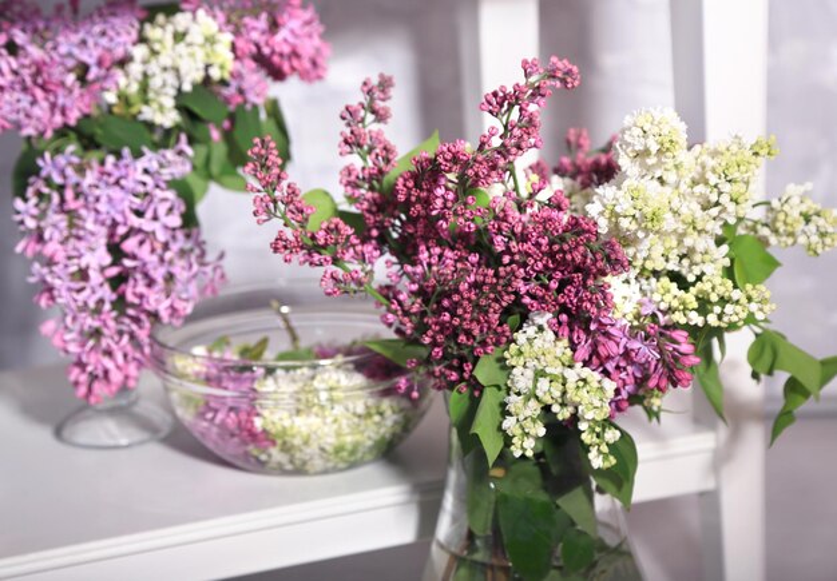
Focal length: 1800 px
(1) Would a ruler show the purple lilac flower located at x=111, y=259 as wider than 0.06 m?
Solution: Yes
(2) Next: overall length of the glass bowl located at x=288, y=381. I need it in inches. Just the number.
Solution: 7
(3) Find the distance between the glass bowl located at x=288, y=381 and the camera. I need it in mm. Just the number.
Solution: 1212
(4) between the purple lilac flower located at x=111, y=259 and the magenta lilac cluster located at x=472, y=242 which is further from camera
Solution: purple lilac flower
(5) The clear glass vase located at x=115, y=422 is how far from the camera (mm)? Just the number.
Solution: 1370
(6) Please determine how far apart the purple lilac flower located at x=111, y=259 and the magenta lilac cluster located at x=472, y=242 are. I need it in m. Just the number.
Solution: 0.32
